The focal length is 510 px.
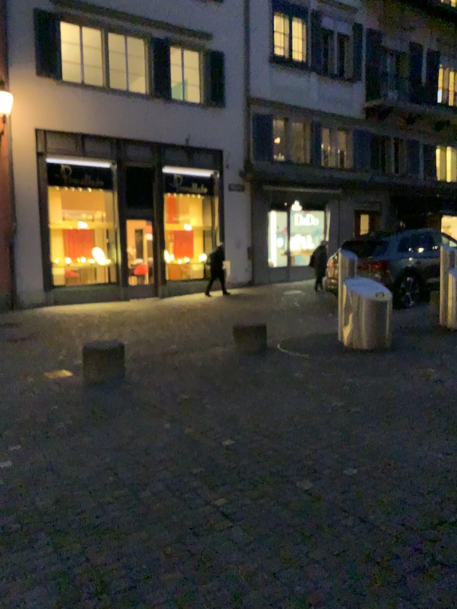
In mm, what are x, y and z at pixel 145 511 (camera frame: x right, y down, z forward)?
(-437, 1135, 2707)

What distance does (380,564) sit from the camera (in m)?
2.18

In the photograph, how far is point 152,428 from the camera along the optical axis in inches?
160

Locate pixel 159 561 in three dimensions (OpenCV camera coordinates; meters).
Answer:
(-0.30, 1.17, 2.25)

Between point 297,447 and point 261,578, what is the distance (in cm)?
144

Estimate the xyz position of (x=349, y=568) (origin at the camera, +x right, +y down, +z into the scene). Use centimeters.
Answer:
(52, 115, 216)

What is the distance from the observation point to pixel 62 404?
15.7ft

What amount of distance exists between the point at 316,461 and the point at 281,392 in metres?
1.62

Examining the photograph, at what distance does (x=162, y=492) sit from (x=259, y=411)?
62.0 inches

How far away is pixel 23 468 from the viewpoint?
334 cm

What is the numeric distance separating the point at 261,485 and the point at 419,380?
261 centimetres

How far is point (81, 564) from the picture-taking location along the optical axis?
226cm

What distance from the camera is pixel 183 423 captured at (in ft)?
13.6

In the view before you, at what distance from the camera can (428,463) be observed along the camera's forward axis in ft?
10.2

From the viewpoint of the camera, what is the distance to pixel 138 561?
226 centimetres

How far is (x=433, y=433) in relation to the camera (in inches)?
141
